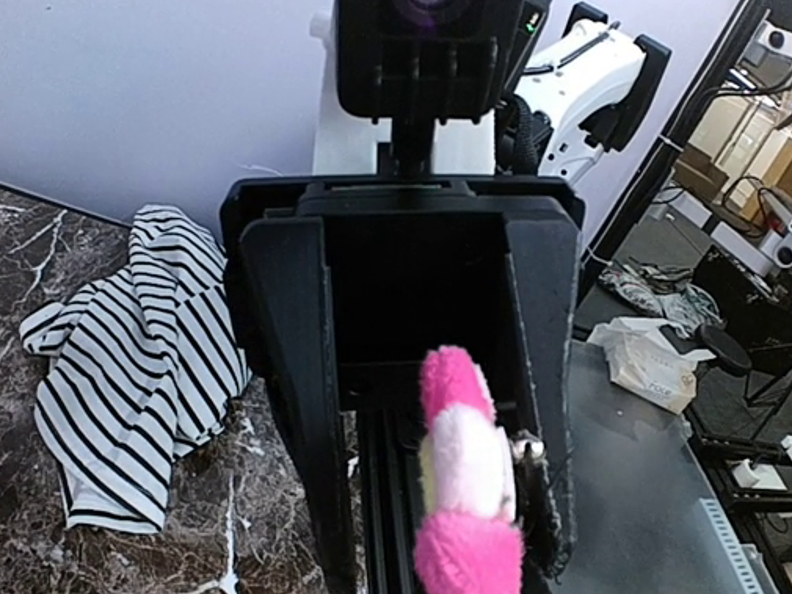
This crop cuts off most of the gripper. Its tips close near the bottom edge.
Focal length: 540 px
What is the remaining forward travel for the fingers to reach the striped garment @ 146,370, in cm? Around 27.8 centimeters
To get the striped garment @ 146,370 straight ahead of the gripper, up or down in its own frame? Down
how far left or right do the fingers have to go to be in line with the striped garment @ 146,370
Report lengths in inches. 10.7 inches left
